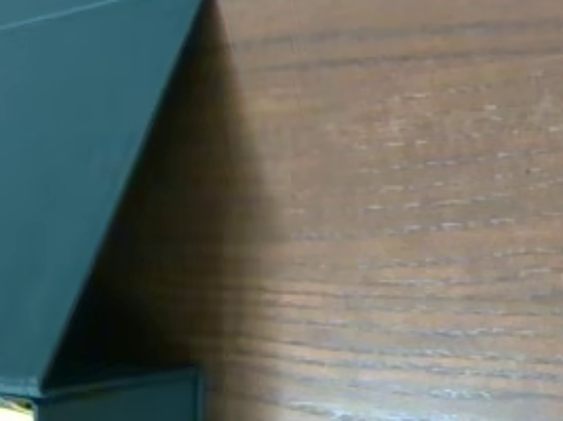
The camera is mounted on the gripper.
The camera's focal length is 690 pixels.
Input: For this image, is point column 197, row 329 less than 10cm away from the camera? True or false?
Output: false
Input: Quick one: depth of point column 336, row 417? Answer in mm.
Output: 251
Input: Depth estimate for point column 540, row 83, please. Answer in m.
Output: 0.223
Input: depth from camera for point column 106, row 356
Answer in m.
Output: 0.313
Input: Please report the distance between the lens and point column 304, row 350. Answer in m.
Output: 0.261
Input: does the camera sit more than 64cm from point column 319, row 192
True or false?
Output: false
